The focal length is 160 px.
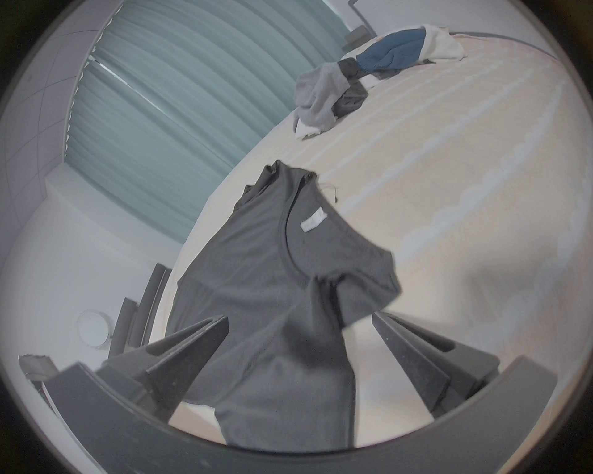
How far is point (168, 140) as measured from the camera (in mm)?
1176

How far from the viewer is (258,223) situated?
272mm

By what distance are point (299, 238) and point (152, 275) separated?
8.107 feet

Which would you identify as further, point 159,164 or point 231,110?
point 159,164

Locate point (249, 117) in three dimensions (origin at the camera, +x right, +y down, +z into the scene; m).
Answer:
(-0.417, -1.058, 1.182)

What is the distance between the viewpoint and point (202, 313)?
24.9cm

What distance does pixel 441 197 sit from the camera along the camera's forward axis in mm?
95

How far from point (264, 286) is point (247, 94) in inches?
61.94

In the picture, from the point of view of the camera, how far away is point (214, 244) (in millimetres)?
393

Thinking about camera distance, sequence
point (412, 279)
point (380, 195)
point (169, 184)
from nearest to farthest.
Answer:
1. point (412, 279)
2. point (380, 195)
3. point (169, 184)

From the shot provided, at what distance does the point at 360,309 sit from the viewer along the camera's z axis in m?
0.100

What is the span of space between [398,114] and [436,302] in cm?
25.6

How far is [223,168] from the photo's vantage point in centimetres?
149.1

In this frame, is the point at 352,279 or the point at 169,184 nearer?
the point at 352,279

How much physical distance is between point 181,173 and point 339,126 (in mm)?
1857

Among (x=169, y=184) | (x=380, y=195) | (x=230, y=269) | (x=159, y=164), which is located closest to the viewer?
(x=380, y=195)

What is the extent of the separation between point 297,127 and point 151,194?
218.6 cm

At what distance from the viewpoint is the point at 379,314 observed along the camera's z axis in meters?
0.086

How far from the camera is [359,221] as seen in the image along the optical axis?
0.468 feet

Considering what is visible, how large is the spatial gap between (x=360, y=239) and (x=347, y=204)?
49 millimetres

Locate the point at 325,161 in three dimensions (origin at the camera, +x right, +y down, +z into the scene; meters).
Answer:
(0.047, -0.120, 0.238)

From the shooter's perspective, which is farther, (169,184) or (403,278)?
(169,184)

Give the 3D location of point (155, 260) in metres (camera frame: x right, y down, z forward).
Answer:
(-1.995, 0.329, 1.805)
